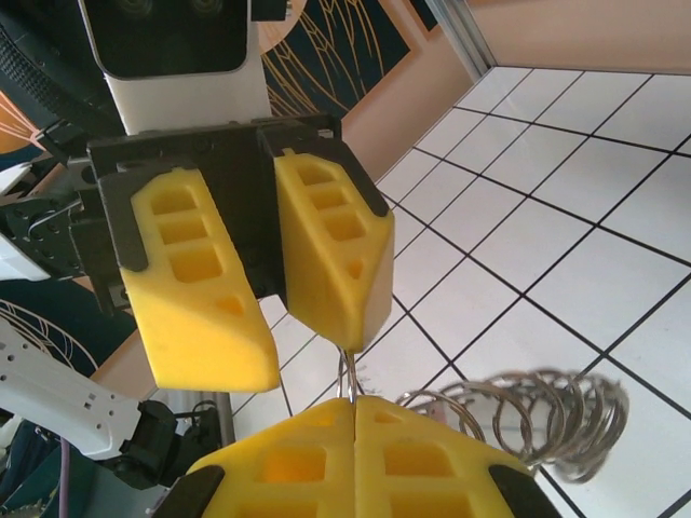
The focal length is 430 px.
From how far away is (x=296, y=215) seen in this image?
121mm

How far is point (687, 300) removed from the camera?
32.9 cm

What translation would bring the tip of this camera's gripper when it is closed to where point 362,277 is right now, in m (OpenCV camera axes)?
(0.002, -0.031, 0.010)

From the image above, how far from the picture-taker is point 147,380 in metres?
0.85

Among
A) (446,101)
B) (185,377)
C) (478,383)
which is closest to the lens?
(185,377)

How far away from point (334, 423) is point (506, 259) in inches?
17.08

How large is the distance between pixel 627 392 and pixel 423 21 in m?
0.67

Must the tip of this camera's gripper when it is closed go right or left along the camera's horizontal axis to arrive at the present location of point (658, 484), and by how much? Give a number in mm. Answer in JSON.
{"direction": "right", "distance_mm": 202}

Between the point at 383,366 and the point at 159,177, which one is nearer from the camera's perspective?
the point at 159,177

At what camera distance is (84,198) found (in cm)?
14.0

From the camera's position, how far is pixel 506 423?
35.3 centimetres

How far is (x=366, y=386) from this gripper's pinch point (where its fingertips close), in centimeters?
41.5

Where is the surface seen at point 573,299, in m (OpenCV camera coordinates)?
(0.211, 0.033, 0.391)

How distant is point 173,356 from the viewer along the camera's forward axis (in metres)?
0.10

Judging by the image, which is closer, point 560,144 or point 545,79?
point 560,144

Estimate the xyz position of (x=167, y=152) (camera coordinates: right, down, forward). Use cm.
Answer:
(-5.6, -3.5, 13.4)

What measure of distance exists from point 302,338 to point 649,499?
0.44m

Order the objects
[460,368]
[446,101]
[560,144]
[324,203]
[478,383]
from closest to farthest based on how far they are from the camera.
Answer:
[324,203] < [478,383] < [460,368] < [560,144] < [446,101]

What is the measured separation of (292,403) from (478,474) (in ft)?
1.74

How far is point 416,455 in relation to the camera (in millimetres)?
71

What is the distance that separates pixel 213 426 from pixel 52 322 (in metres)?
0.39

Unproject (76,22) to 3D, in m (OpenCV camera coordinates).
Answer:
(-0.105, -0.094, 0.165)

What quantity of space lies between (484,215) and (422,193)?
0.451ft

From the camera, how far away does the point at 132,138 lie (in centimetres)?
13.0

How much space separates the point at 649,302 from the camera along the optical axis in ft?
1.14

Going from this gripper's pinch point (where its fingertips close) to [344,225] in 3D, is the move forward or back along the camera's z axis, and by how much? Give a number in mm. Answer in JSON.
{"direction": "forward", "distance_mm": 25}

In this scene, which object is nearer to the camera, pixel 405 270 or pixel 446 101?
pixel 405 270
